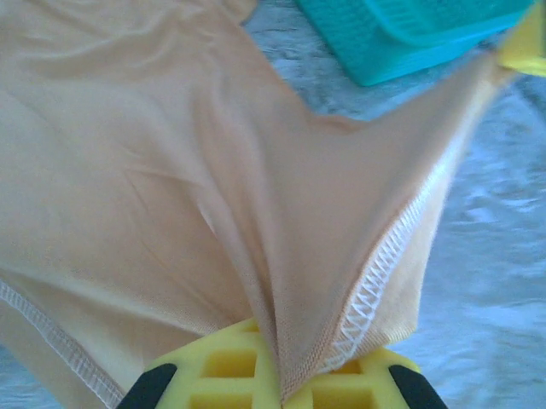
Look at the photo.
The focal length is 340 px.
(1) Work out how far the spot at (56, 108) is from the camera's viewpoint. Use cm. Just the number.
Solution: 31.1
(2) Work out how far the spot at (315, 378) is from the camera's viewpoint. Use cm. Just the number.
Solution: 6.0
(3) Work out how far the spot at (54, 384) is from the camera's viewpoint. Use cm. Just the number.
Solution: 23.0
(4) Work out how far the spot at (13, 308) is from the camera's viewpoint. Use cm. Just the number.
Solution: 23.8
(5) Work out how far the spot at (293, 360) is from the camera's viewpoint. Use cm. Just the number.
Solution: 6.5
(6) Work out how far the spot at (525, 245) is from the camera's viewpoint. Use cm. Just the number.
Solution: 38.8
(7) Determine whether the spot at (31, 34) is located at a distance greater than 16 cm from the camera. (Y/N)
Solution: Y
